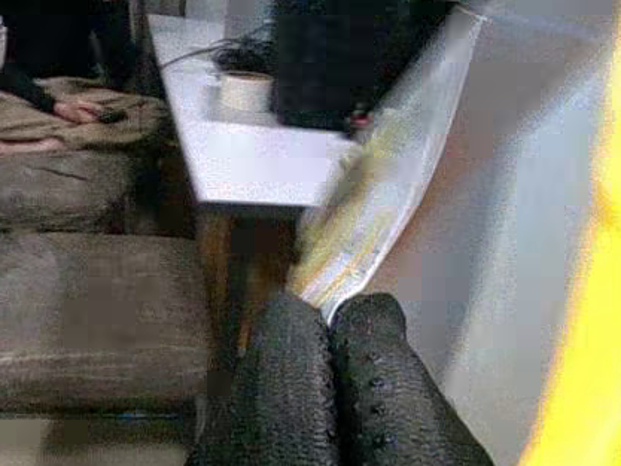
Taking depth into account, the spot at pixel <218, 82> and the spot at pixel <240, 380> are 38.6 in apart.
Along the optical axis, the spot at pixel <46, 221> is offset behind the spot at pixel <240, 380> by 42.6 in.
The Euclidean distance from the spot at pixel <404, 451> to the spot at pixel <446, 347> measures 2.0 in.
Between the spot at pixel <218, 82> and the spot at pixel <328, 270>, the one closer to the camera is the spot at pixel <328, 270>.
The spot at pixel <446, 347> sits 4.3 in from the camera.
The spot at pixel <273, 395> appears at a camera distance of 2.5 in.
